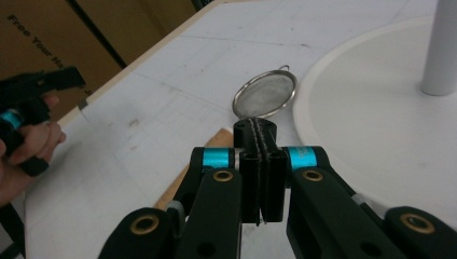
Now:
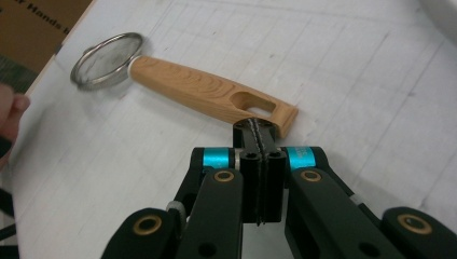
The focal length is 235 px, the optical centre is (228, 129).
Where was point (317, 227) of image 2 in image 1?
on the gripper
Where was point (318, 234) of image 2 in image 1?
on the gripper
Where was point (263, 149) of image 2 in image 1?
on the gripper
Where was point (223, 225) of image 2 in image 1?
on the gripper
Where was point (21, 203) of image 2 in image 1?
[34, 215]
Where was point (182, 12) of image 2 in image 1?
[183, 102]
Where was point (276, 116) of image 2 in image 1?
hidden
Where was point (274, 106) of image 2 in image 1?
hidden
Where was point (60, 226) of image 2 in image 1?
[70, 230]
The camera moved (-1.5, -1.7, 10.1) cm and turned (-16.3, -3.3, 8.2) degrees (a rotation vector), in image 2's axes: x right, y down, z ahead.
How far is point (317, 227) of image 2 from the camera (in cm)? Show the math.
Match in image 1: it moves with the camera, so can't triangulate
Depth: about 5.2 cm
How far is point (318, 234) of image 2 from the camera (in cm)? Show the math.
Match in image 1: it moves with the camera, so can't triangulate
Depth: about 5.2 cm
